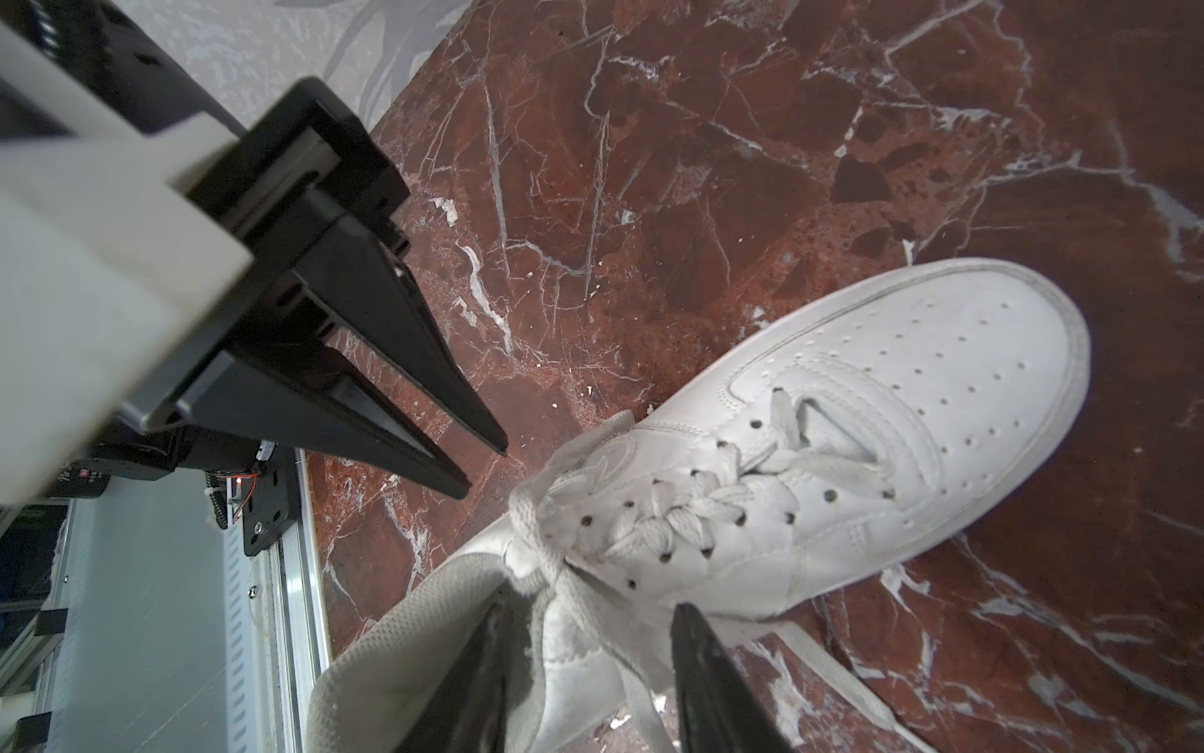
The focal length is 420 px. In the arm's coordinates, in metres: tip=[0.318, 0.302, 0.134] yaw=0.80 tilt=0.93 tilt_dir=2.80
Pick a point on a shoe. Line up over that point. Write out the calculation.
Shoe: pixel (867, 425)
Where the gripper would land: (633, 606)
Offset right in the image ~ 0.065 m
Offset up in the image ~ 0.045 m
Image right, in the arm's axes = (cos(yaw), sin(yaw)) = (cos(0.80), sin(0.80)) = (0.697, 0.717)
Image up, in the arm's axes = (-sin(yaw), cos(yaw)) = (-0.717, 0.697)
Move = offset right * image right + offset up * image up = 0.065 * (0.697, 0.717) + 0.045 * (-0.717, 0.697) = (0.013, 0.078) m
New position = tip + move = (0.318, 0.302) + (0.013, 0.078) = (0.331, 0.380) m
Length of the move = sqrt(0.013**2 + 0.078**2) = 0.079 m
Lined up to begin with (within 0.02 m)? 0.079 >= 0.02, so no
